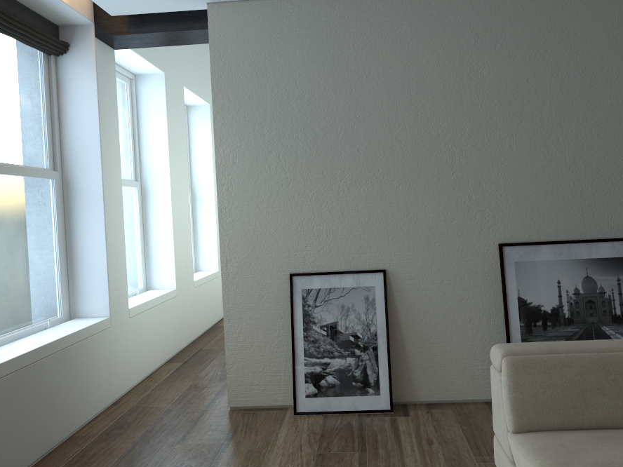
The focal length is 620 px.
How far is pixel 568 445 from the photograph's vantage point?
2.61 metres

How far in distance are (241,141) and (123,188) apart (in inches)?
86.5

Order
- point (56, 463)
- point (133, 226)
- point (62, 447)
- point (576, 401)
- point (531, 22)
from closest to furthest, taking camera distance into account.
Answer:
point (576, 401) < point (56, 463) < point (62, 447) < point (531, 22) < point (133, 226)

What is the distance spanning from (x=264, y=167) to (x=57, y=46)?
1877 millimetres

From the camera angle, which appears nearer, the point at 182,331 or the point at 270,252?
the point at 270,252

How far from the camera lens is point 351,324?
4467 millimetres

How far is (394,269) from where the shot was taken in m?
4.51

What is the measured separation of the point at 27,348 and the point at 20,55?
6.98ft

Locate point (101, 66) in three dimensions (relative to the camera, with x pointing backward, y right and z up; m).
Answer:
(-5.01, -1.69, 1.35)

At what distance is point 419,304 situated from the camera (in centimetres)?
450

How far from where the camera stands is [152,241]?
22.2ft

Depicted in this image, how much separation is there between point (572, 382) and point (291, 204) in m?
2.34

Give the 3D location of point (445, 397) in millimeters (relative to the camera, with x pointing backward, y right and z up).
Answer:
(-4513, 969, -1187)

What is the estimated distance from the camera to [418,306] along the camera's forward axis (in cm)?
450

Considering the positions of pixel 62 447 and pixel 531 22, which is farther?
pixel 531 22

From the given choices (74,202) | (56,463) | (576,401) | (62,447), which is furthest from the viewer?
(74,202)

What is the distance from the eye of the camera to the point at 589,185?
4375 mm

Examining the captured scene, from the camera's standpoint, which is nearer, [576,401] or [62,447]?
[576,401]

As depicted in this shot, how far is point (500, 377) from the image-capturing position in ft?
9.96

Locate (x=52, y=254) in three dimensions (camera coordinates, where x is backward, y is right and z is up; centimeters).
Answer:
(-479, -197, -16)

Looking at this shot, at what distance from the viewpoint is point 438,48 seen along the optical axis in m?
4.42

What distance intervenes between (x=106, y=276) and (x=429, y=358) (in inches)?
102

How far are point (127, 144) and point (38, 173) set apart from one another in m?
1.97
